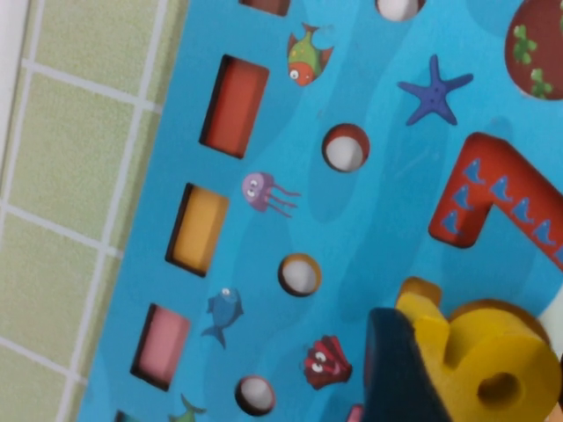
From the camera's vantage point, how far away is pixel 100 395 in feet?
0.602

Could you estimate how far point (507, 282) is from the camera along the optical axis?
135 millimetres

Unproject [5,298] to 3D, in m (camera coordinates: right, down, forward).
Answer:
(-0.104, 0.031, 0.202)

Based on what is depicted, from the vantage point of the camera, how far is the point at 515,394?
0.397ft

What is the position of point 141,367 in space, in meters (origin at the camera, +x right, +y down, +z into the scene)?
(-0.047, 0.050, 0.178)

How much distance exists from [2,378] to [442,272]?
17.0 centimetres

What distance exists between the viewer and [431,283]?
0.463 feet

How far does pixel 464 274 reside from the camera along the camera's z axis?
0.138 meters

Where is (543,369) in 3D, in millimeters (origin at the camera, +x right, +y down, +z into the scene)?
(57, 34, 118)

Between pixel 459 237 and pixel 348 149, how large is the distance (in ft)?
0.121

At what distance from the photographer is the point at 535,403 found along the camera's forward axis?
0.119 m

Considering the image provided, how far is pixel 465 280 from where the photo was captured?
0.453 feet

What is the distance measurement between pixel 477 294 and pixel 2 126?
0.165 metres

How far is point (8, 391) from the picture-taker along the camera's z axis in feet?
0.680

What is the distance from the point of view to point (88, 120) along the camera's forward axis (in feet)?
0.594
